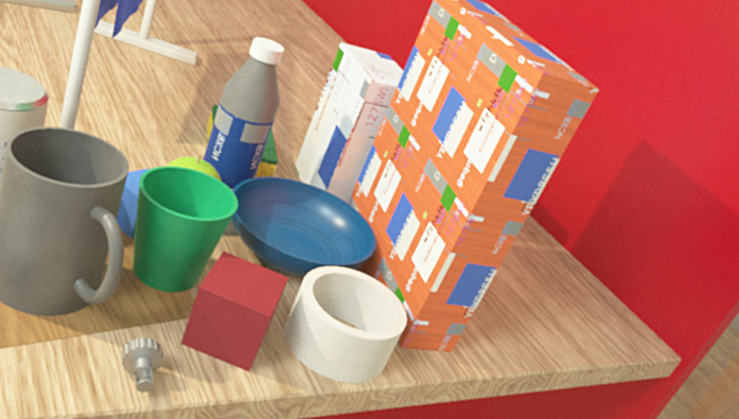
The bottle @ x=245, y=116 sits seventy centimetres from the camera.
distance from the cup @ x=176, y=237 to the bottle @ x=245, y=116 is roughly eighteen centimetres
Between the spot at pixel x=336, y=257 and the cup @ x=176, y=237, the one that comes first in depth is the cup @ x=176, y=237.
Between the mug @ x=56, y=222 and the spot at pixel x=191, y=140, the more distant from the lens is the spot at pixel x=191, y=140.
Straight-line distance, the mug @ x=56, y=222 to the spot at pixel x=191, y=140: thirty-eight centimetres.
